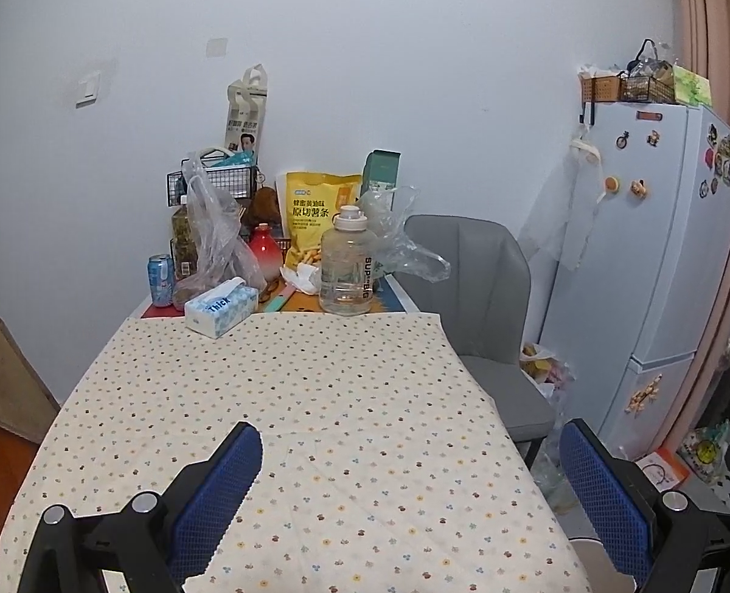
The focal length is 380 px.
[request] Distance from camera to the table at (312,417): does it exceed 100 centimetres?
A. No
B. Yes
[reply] A.
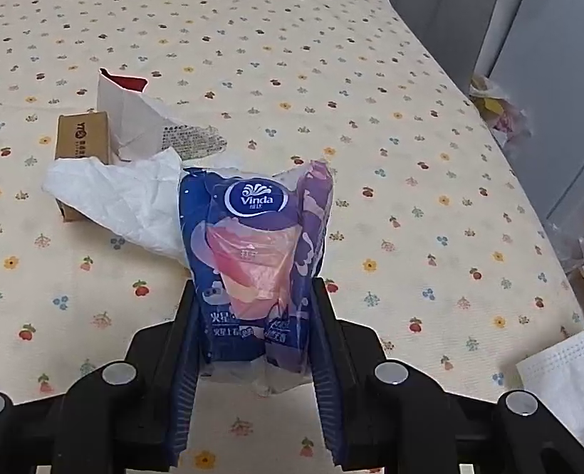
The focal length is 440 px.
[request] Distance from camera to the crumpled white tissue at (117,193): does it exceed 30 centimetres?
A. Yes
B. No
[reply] B.
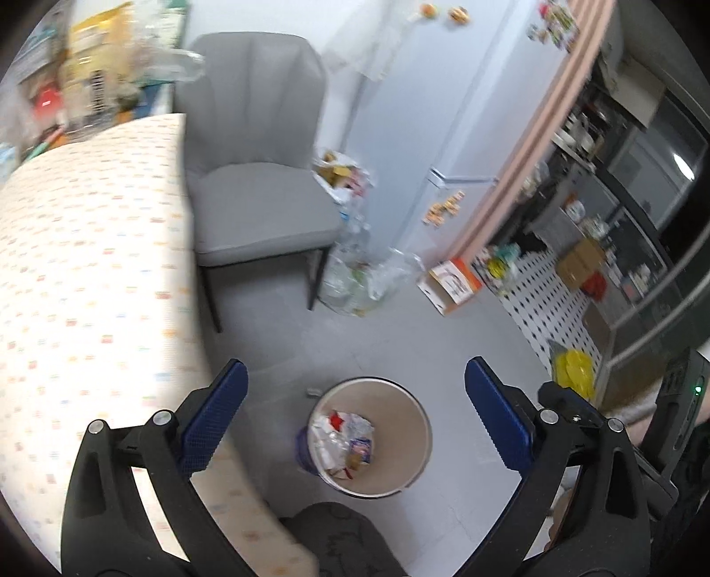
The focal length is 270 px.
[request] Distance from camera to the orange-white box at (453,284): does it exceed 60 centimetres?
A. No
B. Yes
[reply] B.
